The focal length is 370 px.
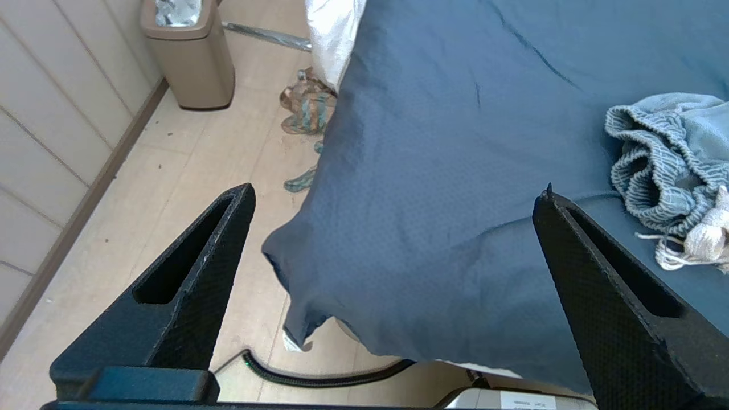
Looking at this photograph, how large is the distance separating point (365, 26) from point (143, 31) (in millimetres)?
727

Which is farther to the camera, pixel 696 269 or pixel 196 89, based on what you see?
pixel 196 89

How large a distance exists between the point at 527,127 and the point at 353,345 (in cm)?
69.3

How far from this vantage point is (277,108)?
1.250m

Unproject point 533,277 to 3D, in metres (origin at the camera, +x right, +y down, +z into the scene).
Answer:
(0.174, 0.071, 0.379)

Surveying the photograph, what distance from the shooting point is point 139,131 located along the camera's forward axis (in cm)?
116.8

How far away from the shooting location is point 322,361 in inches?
35.97

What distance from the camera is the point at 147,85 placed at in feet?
3.817

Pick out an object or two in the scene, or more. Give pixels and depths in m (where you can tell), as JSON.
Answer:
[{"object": "ribbed waistband", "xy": [654, 154], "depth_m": 0.394}, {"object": "black cable", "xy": [320, 382]}, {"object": "bin", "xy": [191, 56], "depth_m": 1.023}]

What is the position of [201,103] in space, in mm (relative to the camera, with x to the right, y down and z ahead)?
(-532, -344, 1196)

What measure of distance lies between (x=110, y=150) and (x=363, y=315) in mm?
1049

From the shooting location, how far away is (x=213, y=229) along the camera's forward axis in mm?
104

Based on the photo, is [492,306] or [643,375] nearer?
[643,375]

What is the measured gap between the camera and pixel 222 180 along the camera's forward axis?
1.113 m

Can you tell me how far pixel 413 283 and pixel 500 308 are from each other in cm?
9.5

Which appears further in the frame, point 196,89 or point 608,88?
point 196,89

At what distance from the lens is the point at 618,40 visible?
586 millimetres

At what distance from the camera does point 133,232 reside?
1.025 meters
